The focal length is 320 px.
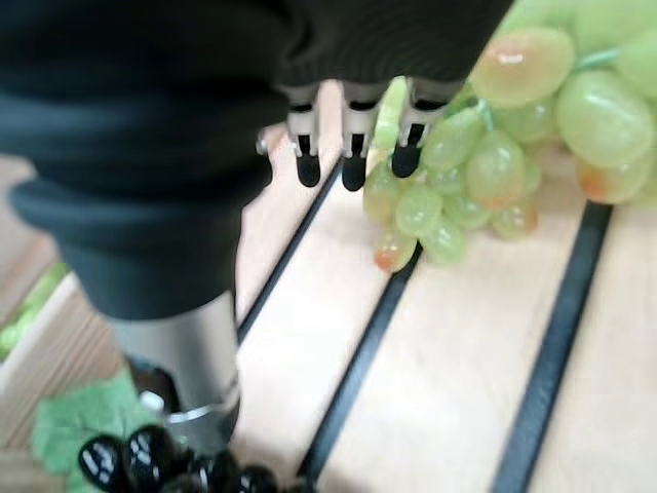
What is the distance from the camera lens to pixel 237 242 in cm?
6.7

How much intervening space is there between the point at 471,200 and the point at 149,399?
14.8 centimetres

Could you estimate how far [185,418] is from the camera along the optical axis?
0.266ft

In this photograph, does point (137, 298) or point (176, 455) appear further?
point (176, 455)

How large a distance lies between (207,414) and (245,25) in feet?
0.270

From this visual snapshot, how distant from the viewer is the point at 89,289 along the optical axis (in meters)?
0.060

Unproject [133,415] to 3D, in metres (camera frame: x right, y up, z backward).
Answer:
(-0.092, -0.079, -0.168)

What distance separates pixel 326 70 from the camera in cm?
6.7

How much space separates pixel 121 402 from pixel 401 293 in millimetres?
157

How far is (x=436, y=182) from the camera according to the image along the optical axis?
0.151m

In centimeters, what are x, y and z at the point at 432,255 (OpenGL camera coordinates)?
(6.1, 0.3, -16.5)

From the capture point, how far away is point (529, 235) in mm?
158

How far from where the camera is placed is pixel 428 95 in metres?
0.101

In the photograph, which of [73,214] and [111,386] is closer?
[73,214]

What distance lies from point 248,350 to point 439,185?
0.133 meters

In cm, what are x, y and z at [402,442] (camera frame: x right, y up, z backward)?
(3.9, -7.8, -14.0)

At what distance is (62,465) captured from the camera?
0.151 metres

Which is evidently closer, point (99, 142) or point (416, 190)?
point (99, 142)

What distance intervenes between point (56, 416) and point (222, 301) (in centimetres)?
15.2

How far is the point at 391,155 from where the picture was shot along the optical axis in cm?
16.0

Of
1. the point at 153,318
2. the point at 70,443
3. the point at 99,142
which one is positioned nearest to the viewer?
the point at 99,142

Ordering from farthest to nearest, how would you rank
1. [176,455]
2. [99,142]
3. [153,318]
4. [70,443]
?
[70,443] → [176,455] → [153,318] → [99,142]
